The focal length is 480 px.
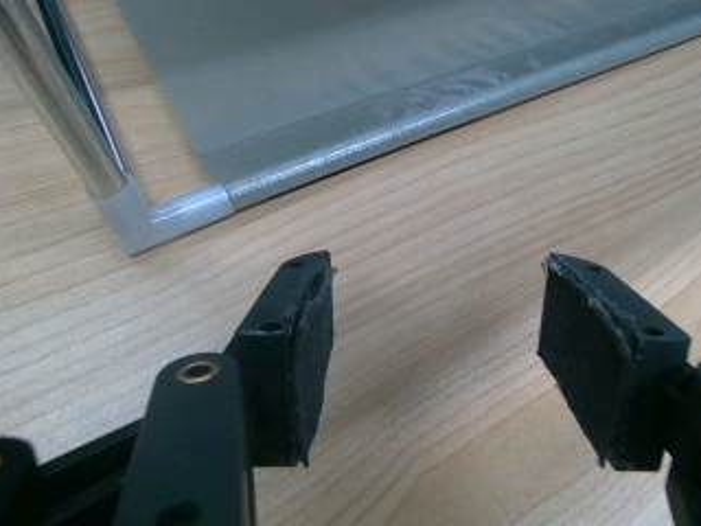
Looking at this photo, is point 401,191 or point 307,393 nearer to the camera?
point 307,393

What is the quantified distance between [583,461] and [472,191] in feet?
0.317

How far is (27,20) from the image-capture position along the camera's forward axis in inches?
3.94

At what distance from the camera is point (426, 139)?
0.616 ft

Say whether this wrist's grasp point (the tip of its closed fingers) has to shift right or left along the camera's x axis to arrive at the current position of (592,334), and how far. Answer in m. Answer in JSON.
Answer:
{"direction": "right", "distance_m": 0.021}

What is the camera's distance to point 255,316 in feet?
0.255

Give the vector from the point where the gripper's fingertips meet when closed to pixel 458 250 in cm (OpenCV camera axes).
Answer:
(1.7, -1.2, 4.7)

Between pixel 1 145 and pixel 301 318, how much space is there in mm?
163

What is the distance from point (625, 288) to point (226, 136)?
0.491ft

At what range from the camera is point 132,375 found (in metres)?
0.136

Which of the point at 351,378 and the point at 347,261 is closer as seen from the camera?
the point at 351,378

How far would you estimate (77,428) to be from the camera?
0.129 metres

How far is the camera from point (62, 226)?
0.534ft

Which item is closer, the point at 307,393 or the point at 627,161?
the point at 307,393

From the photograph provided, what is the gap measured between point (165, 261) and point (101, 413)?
0.048 m

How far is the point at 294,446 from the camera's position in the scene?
0.076m

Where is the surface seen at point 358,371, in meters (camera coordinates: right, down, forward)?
(0.002, 0.031, 0.136)

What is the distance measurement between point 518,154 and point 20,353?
0.585ft

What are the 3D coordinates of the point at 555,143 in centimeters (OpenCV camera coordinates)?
(8.4, -4.9, 18.9)

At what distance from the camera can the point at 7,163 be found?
17.7 centimetres

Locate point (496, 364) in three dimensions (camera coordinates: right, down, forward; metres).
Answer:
(0.043, 0.030, 0.138)

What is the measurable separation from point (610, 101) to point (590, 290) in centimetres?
16.4

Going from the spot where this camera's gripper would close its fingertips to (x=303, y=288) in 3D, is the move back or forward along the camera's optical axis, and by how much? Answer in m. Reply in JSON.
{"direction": "back", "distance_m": 0.026}

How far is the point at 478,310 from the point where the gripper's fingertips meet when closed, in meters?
0.042

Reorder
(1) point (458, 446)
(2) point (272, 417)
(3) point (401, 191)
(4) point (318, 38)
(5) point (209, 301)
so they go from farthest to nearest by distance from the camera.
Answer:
(4) point (318, 38)
(3) point (401, 191)
(5) point (209, 301)
(1) point (458, 446)
(2) point (272, 417)

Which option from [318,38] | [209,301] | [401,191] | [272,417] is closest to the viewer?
[272,417]

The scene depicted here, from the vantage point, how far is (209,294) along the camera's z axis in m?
0.150
